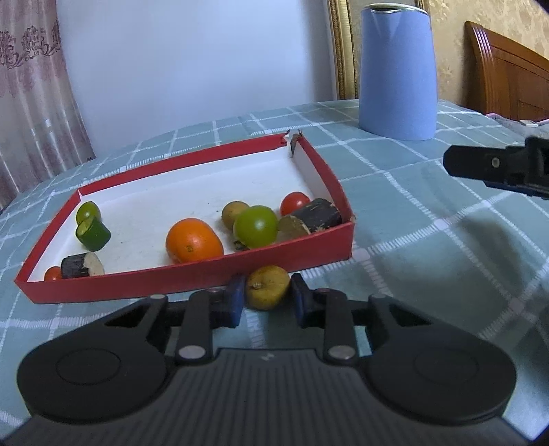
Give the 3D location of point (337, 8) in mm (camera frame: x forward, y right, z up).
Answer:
(625, 233, 705)

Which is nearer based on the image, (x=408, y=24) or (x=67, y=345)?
(x=67, y=345)

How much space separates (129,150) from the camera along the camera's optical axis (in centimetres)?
49.4

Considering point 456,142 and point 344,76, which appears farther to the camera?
point 344,76

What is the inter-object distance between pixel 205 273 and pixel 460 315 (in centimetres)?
17.2

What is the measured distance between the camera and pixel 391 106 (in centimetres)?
33.6

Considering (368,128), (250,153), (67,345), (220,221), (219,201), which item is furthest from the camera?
(368,128)

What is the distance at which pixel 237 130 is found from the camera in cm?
46.1

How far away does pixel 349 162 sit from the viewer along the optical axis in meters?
0.302

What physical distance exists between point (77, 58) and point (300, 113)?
44.30 inches

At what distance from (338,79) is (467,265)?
834mm

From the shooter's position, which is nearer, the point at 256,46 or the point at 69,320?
the point at 69,320

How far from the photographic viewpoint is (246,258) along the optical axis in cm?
15.4

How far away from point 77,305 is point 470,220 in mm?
365

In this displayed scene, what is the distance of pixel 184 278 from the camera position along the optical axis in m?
0.160

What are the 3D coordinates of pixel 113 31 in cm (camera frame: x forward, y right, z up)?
(72.6, -66.7, 79.9)

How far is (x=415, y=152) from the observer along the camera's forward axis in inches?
12.19

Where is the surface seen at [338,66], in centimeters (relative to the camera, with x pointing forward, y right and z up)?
(75.8, 24.6, 52.4)

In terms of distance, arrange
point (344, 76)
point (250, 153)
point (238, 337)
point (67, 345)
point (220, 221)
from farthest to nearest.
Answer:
point (344, 76) → point (250, 153) → point (220, 221) → point (238, 337) → point (67, 345)

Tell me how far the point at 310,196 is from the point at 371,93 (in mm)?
242

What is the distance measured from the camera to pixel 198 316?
0.080 meters

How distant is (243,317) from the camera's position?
0.152 m

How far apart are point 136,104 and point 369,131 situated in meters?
0.993
